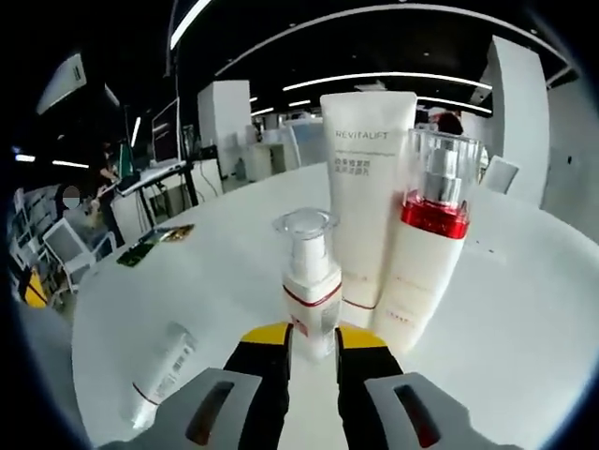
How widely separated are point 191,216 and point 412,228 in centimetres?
51.6

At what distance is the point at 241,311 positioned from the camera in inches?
7.57

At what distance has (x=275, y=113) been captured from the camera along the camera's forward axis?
4.778 meters

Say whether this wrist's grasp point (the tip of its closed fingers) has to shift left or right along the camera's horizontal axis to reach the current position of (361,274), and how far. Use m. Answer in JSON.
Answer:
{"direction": "right", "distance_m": 0.023}

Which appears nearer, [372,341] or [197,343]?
[372,341]

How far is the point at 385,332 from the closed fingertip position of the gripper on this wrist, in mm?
47

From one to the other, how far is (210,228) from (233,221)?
53 mm

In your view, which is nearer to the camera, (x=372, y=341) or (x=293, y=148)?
(x=372, y=341)

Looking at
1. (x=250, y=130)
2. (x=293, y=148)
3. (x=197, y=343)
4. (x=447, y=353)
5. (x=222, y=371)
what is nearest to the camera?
(x=222, y=371)

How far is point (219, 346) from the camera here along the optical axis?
153 millimetres

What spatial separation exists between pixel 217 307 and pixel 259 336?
5.54 inches

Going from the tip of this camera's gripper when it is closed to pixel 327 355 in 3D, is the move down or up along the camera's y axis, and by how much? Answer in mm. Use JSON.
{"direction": "down", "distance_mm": 46}

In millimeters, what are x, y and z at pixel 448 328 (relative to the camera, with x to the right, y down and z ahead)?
(137, 94, 148)

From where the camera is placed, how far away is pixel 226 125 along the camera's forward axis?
360.8cm

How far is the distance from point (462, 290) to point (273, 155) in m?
3.785

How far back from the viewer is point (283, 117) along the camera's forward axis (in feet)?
15.893

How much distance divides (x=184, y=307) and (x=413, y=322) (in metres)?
0.238

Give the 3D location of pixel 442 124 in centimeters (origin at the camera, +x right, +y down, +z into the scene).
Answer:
(244.0, -208.4, 268.8)

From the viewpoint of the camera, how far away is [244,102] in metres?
3.679

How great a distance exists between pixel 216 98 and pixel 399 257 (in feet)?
15.898

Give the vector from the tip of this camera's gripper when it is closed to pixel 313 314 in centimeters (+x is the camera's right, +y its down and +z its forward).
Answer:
(-1.1, -1.4, -3.0)

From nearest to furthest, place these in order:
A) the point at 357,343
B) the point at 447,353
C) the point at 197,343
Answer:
the point at 357,343 → the point at 447,353 → the point at 197,343

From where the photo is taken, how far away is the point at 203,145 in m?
3.956

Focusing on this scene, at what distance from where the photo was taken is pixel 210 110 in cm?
335.5

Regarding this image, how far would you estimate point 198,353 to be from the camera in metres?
0.142

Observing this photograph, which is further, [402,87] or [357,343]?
[402,87]

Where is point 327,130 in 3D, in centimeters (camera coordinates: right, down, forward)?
(0.9, -6.4, 10.9)
